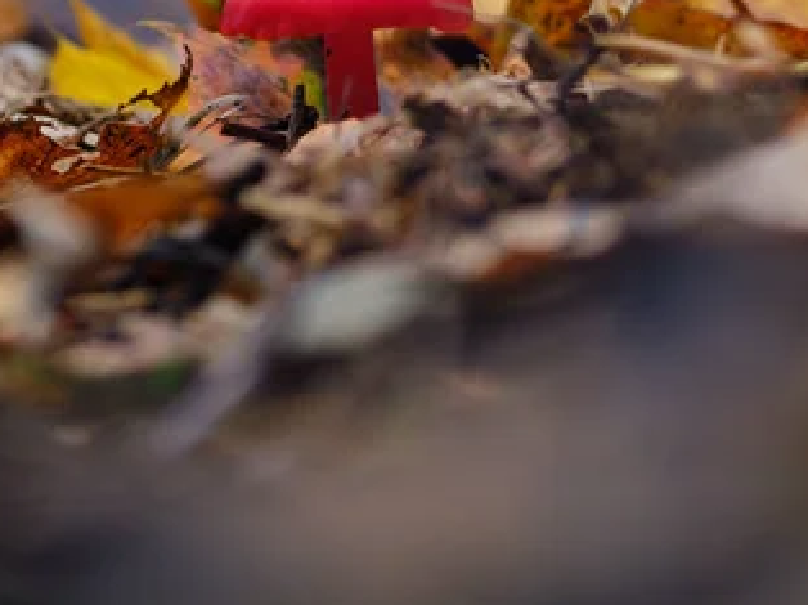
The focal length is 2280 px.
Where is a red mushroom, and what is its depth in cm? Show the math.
Position in the image: (346, 3)
Edges: (225, 6), (469, 1)
Apparent span = √((469 - 225)² + (6 - 1)²) = 244 px
Actual span ≈ 3.9 cm
Depth = focal length · actual span / apparent span = 2280 · 3.9 / 244 = 36.4 cm
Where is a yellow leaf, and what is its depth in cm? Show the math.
Position in the image: (106, 63)
Edges: (60, 47), (183, 99)
Apparent span = √((183 - 60)² + (99 - 47)²) = 134 px
Actual span ≈ 2.6 cm
Depth = focal length · actual span / apparent span = 2280 · 2.6 / 134 = 44.2 cm
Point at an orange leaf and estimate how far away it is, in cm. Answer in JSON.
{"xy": [32, 160], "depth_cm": 35.8}
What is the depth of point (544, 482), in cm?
24.9
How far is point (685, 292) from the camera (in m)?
0.257
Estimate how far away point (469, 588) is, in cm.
24.4
